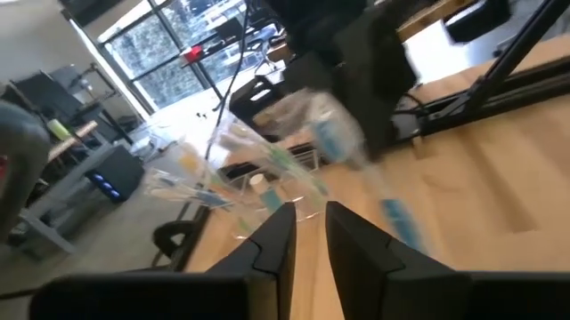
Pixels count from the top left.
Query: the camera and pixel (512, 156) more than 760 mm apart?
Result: No.
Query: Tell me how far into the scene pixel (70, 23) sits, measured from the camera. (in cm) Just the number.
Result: 462
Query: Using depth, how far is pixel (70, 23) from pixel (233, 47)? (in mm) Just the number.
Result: 2825
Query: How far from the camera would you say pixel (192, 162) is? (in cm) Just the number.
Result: 40
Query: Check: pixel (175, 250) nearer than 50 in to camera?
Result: Yes.
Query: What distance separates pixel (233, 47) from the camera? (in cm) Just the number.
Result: 417
